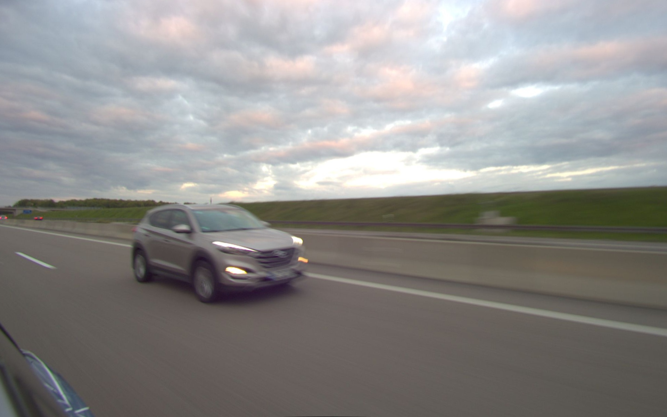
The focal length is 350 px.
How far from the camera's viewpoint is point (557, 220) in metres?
24.6

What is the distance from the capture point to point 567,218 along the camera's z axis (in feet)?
79.9

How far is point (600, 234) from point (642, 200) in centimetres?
431

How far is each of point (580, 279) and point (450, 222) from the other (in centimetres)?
2469

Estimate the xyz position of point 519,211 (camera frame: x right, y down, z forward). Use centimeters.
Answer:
(1501, 33, 2728)

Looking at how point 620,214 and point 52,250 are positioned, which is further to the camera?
point 620,214

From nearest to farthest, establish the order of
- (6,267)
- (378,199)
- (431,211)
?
(6,267) → (431,211) → (378,199)

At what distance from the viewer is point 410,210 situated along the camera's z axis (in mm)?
34017

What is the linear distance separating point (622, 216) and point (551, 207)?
4.28 m

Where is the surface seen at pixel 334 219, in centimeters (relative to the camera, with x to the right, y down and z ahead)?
(67, 129, 3878)

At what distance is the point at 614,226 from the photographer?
72.9 ft

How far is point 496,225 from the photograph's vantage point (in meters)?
27.4

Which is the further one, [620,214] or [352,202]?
[352,202]

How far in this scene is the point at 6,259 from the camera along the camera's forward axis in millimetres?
11577

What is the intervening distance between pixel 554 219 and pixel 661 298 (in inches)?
904

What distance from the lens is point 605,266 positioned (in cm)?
552

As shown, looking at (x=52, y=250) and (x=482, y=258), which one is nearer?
(x=482, y=258)

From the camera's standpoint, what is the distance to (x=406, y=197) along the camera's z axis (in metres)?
36.8

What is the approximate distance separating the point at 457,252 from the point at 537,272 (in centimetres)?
144

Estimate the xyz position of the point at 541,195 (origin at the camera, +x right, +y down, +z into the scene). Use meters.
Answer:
(17.10, -0.93, 27.82)

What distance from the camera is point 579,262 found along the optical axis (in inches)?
225

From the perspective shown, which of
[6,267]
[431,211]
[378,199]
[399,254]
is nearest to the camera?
[399,254]

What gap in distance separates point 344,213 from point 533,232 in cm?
1939
